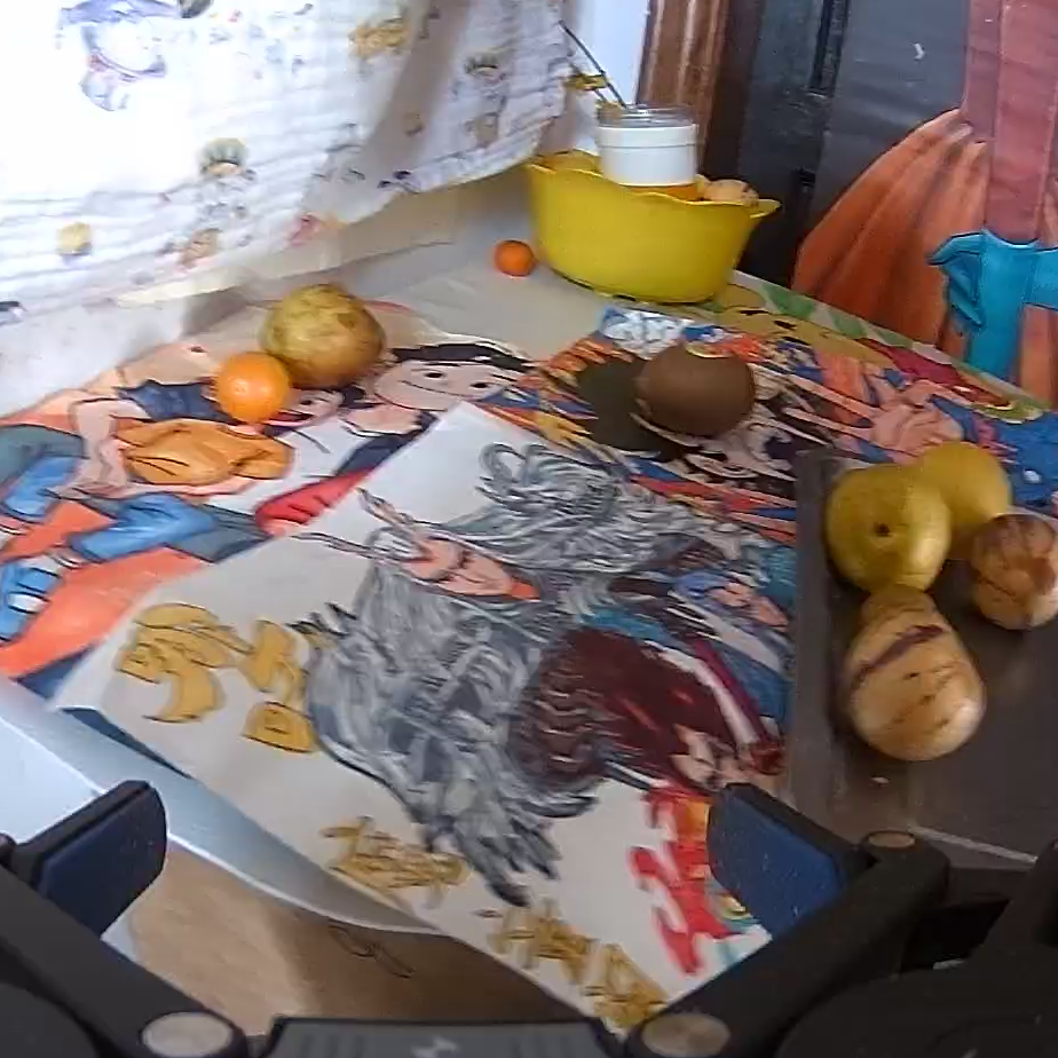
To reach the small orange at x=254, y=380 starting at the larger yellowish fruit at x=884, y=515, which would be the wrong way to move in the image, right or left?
right
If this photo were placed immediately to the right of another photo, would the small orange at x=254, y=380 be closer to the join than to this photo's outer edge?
yes
